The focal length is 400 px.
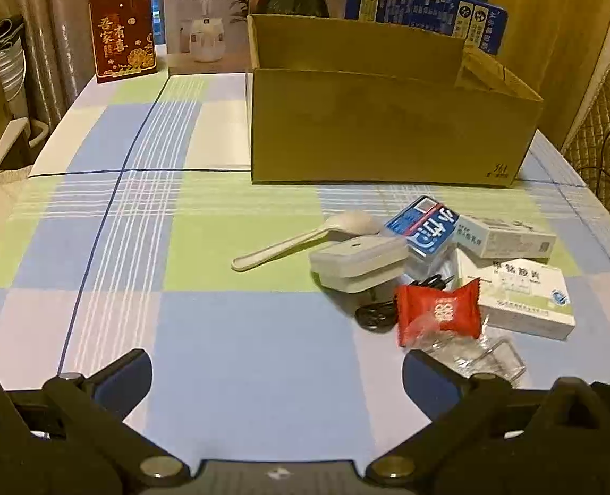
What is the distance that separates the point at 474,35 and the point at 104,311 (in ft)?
2.188

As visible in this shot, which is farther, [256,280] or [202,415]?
[256,280]

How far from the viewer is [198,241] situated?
1.124 feet

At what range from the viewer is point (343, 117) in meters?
0.363

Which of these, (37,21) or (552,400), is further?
(37,21)

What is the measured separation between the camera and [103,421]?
0.069 meters

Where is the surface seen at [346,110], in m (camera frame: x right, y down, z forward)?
(0.040, -0.128, 0.357)

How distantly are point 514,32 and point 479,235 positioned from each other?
758 millimetres

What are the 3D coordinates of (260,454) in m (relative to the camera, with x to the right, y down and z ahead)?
(-0.026, 0.129, 0.223)

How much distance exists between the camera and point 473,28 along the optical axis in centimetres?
55.0

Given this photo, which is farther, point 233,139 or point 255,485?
point 233,139

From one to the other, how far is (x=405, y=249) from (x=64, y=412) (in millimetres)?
255

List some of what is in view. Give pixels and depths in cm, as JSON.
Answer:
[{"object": "white plastic spoon", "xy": [302, 238], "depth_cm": 34.5}, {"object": "open brown cardboard box", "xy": [392, 127], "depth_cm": 37.7}]

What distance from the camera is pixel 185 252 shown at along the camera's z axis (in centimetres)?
33.2

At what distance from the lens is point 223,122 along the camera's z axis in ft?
1.609

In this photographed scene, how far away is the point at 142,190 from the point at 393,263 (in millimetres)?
262

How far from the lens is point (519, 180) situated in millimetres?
484

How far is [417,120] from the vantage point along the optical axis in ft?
1.227
